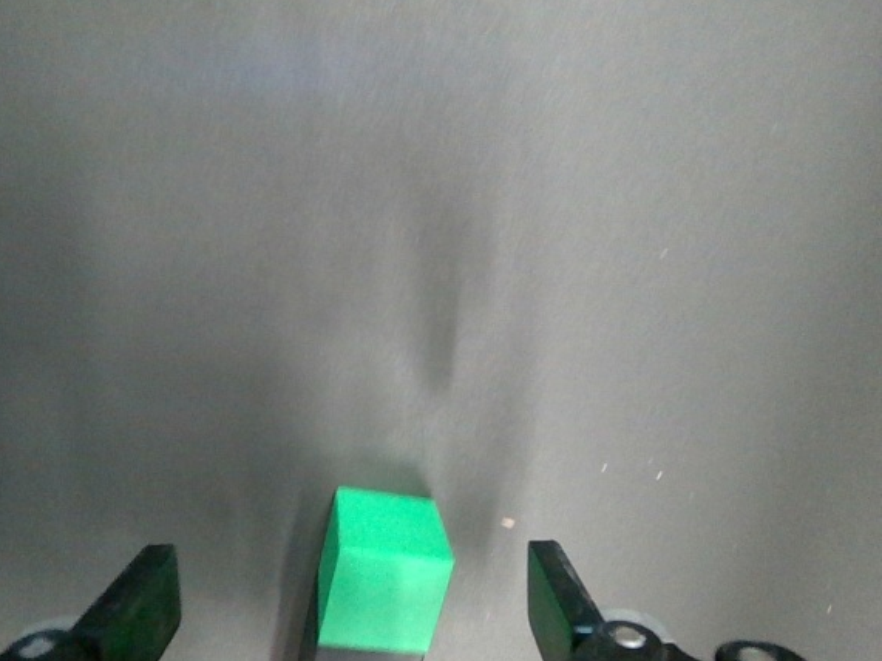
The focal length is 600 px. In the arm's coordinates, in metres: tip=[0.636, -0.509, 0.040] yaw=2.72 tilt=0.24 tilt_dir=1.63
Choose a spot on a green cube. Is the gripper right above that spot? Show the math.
Green cube: at (385, 566)
Going straight down, the gripper lands at: (354, 572)
Offset right in the picture: about 0.009 m
Offset up in the picture: about 0.001 m
Picture right, in the arm's axes = (cos(yaw), sin(yaw)) = (cos(2.72), sin(2.72)) = (-0.912, 0.409)
Picture up, in the arm's axes = (-sin(yaw), cos(yaw)) = (-0.409, -0.912)
Move = offset right * picture right + offset up * picture up = 0.009 * (-0.912, 0.409) + 0.001 * (-0.409, -0.912) = (-0.009, 0.003) m
Target = tip + move = (0.636, -0.509) + (-0.009, 0.003) = (0.627, -0.506) m
Length of the move = sqrt((-0.009)^2 + 0.003^2) = 0.009 m
Lined up (within 0.02 m)? 0.009 < 0.02, so yes
